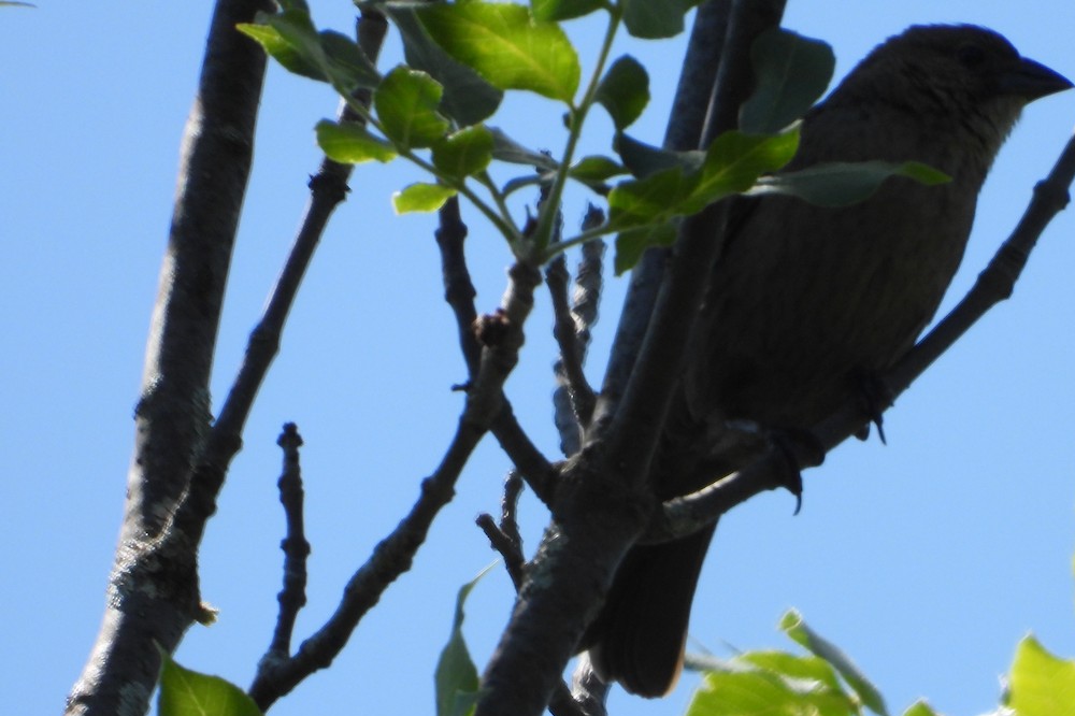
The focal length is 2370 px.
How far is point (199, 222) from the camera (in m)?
0.680
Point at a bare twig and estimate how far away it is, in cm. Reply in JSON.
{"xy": [471, 354], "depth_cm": 56.3}
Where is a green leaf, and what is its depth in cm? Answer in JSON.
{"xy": [450, 711], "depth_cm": 45.7}
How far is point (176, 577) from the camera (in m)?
0.625
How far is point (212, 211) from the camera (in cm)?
68.3
